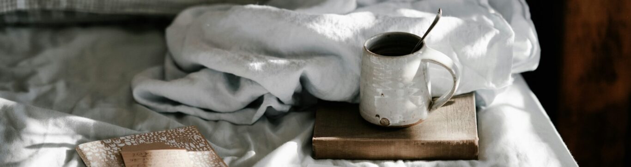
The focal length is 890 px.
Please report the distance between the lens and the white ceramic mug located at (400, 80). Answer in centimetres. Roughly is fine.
104 centimetres
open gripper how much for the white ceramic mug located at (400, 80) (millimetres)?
113 millimetres
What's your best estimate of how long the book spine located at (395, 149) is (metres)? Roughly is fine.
0.20 metres
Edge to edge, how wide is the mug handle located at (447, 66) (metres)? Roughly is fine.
0.04 metres
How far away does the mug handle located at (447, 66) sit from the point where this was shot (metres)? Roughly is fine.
1.04 metres
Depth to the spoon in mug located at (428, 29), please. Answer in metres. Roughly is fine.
1.03 metres
